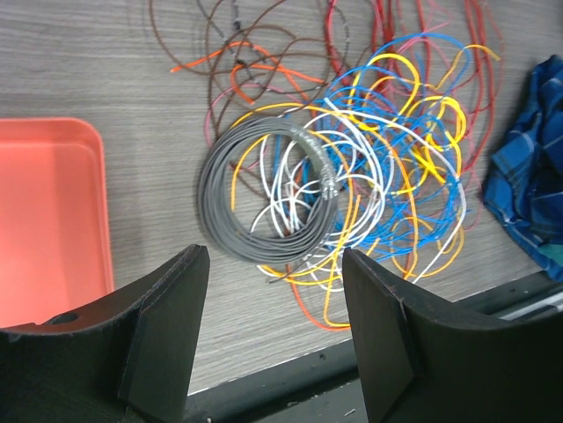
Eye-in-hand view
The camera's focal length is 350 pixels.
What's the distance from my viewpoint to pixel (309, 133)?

It's about 29 centimeters away.

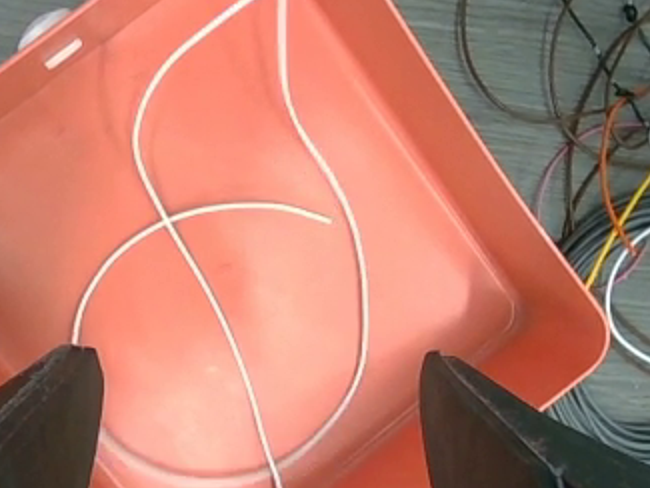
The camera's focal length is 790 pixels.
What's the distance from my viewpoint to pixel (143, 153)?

It's about 29 centimeters away.

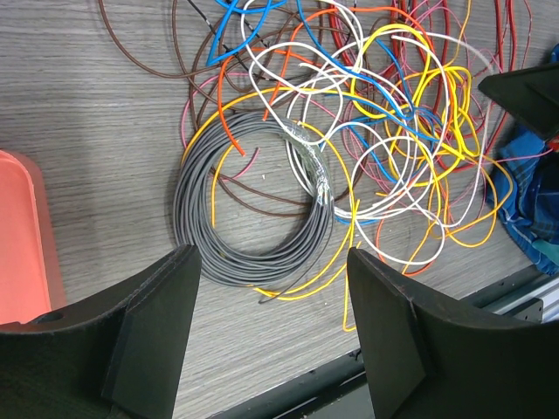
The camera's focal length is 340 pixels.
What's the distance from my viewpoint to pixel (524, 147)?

It's about 38 centimeters away.

